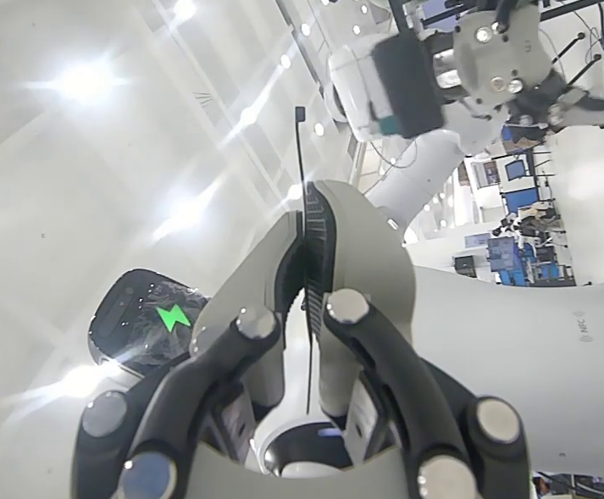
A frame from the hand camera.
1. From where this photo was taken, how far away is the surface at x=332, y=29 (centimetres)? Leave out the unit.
610.7
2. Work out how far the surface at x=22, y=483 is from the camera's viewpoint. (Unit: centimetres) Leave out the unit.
281.8
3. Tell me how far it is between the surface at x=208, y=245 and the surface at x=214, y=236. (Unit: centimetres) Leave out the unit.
11.7
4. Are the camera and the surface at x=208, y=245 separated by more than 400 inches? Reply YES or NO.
NO
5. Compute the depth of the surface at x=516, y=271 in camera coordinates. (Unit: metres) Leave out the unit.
4.770
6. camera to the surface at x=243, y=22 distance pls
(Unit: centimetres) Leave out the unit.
478.8
